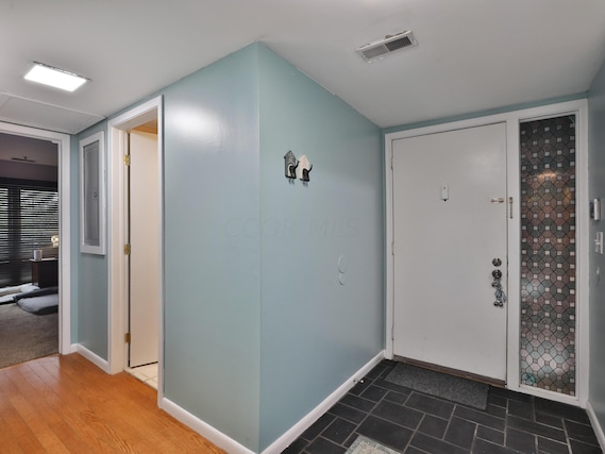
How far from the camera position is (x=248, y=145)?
1.85 m

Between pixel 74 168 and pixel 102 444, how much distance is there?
2.71 meters

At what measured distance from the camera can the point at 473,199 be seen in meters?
2.93

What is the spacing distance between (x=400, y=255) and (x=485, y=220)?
2.67 feet

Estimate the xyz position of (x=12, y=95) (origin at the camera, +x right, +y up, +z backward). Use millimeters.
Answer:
(-2188, 994, -2381)

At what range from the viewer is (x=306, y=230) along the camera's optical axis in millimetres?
2223

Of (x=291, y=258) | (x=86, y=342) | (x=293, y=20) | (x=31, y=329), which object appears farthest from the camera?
(x=31, y=329)

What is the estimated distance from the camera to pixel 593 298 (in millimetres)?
2312

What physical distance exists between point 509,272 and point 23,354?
4775 millimetres

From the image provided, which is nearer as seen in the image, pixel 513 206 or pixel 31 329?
pixel 513 206

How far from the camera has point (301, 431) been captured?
2138mm

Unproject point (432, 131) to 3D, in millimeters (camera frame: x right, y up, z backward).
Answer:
(1213, 898, -3105)

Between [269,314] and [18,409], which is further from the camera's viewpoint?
[18,409]

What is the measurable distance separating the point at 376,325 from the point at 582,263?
1.68 meters

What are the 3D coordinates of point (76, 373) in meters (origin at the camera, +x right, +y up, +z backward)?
(-2.08, -1.35, -2.92)

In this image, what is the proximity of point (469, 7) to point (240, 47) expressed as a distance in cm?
118

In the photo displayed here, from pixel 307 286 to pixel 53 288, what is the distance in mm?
6028

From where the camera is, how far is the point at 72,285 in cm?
339

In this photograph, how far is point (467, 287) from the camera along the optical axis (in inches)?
117

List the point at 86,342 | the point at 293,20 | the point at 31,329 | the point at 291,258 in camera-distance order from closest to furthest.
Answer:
the point at 293,20 < the point at 291,258 < the point at 86,342 < the point at 31,329

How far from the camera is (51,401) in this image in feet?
8.04

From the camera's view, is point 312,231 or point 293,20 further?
point 312,231

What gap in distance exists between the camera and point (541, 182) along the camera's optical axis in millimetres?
2719
